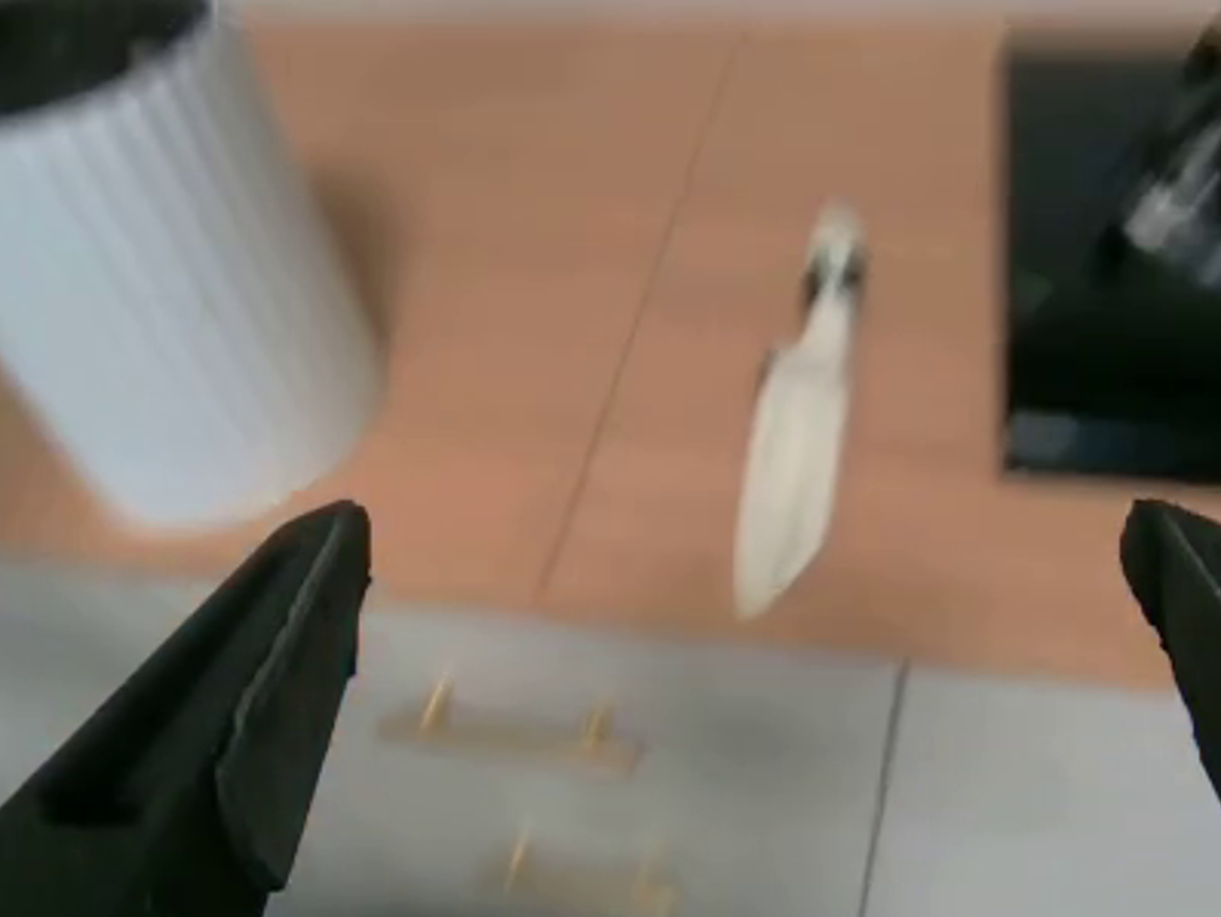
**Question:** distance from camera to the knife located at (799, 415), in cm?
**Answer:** 50.2 cm

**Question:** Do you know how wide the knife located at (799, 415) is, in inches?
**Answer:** 1.8 in

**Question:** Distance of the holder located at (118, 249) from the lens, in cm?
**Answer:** 38.0 cm

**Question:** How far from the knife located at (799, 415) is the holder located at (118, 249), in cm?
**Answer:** 30.4 cm

